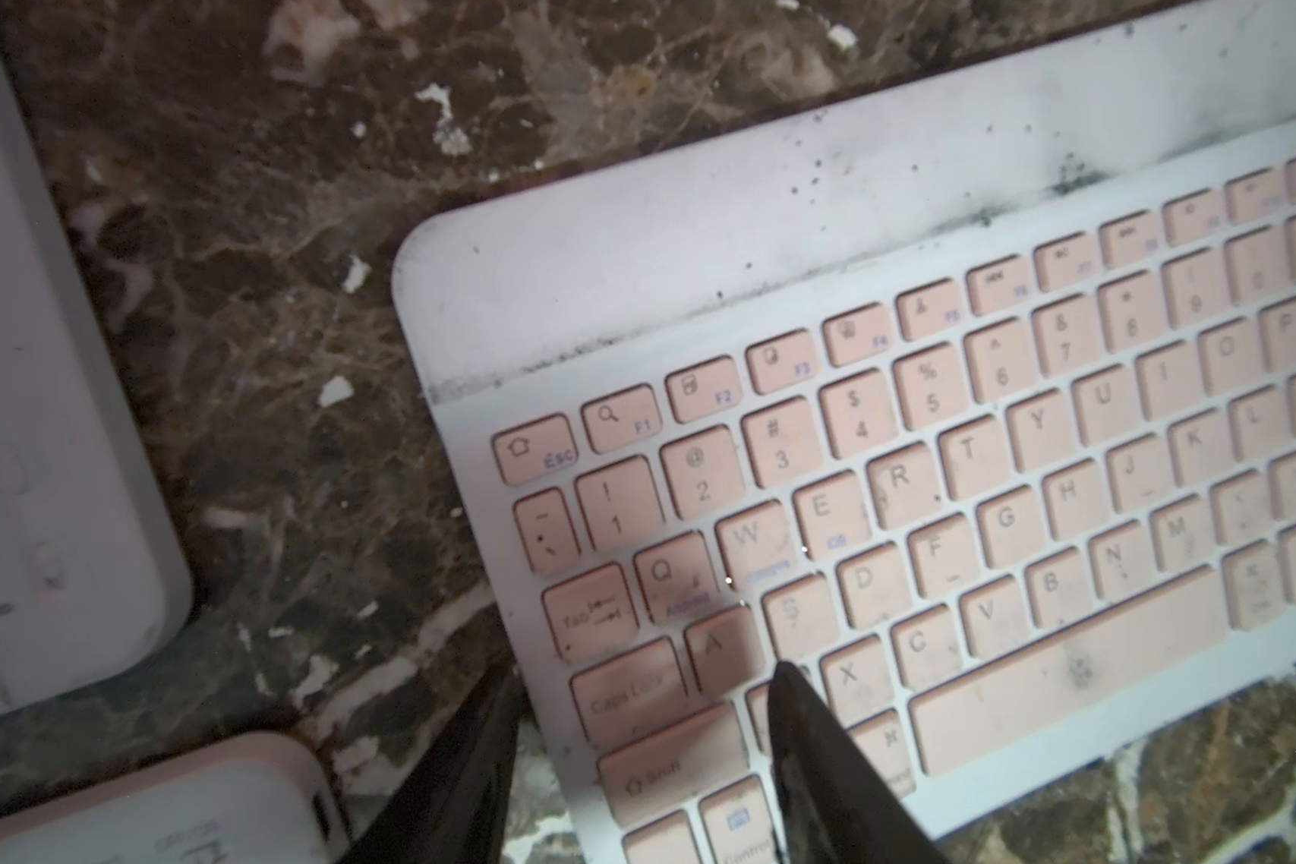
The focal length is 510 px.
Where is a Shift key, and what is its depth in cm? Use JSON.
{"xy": [682, 761], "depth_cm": 10.2}
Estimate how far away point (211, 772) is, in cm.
9.0
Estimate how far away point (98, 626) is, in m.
0.08
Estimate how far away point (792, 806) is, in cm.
8.3
